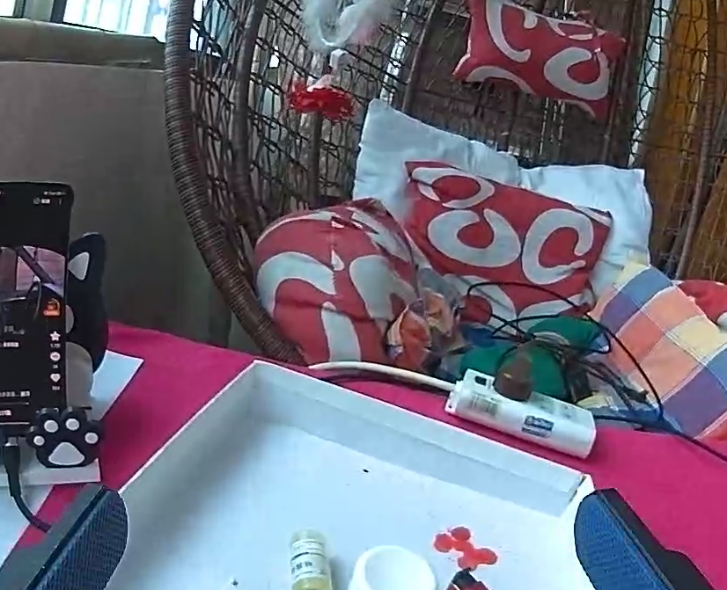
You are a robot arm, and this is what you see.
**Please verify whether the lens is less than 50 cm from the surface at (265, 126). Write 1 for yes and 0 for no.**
0

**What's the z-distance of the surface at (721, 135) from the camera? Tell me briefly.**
86.3 cm or so.

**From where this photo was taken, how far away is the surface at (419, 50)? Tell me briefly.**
Roughly 94.4 cm.

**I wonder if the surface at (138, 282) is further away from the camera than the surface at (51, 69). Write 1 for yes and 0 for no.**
1

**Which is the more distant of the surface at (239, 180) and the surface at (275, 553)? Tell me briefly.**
The surface at (239, 180) is farther.

